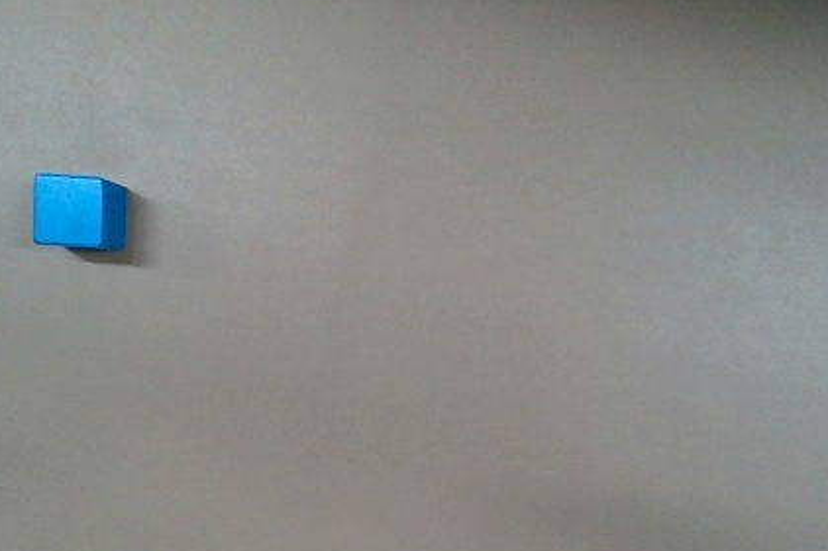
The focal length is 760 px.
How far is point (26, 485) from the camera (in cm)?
60.2
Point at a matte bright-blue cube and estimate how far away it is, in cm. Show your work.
Pixel: (77, 208)
Edges: (34, 209), (126, 214)
Size in pixels = √((126 - 34)² + (214 - 209)²) = 92 px
Actual size ≈ 6.3 cm
Depth = focal length · actual size / size in pixels = 760 · 6.3 / 92 = 52.0 cm
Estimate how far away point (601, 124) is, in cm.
55.9
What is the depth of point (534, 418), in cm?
58.6
